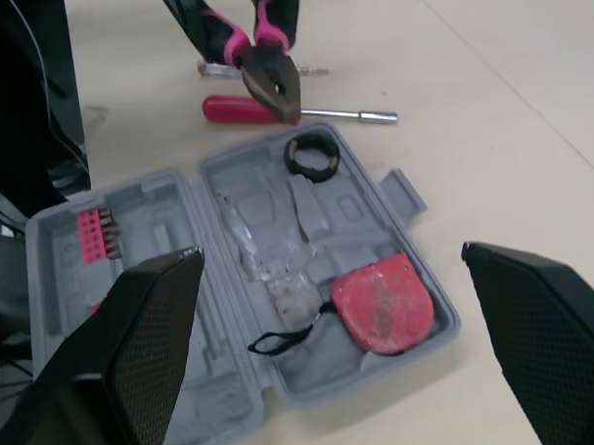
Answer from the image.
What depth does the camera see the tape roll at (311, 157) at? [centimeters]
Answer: about 32.2 cm
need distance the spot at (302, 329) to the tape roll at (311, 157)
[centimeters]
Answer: about 14.4 cm
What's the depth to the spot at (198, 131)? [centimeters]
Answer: about 35.3 cm
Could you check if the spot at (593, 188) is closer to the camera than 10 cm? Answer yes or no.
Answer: no
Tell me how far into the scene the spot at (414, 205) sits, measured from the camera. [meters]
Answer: about 0.272 m
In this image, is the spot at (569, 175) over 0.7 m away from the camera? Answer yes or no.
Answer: no
